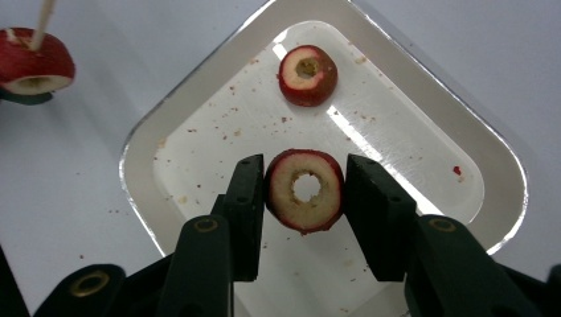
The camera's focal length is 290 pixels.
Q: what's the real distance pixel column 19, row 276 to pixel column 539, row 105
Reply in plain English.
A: The 3D distance between pixel column 19, row 276 and pixel column 539, row 105 comes to 0.307 metres.
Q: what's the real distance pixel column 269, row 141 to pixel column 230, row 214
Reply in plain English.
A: The 3D distance between pixel column 269, row 141 and pixel column 230, row 214 comes to 0.086 metres.
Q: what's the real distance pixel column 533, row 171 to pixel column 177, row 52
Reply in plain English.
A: The 3D distance between pixel column 533, row 171 and pixel column 177, row 52 comes to 0.197 metres.
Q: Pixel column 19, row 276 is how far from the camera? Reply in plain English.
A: Pixel column 19, row 276 is at a depth of 0.184 metres.
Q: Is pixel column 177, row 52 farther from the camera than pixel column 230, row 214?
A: yes
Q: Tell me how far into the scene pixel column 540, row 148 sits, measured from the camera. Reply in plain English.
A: Pixel column 540, row 148 appears at a camera distance of 0.127 metres.
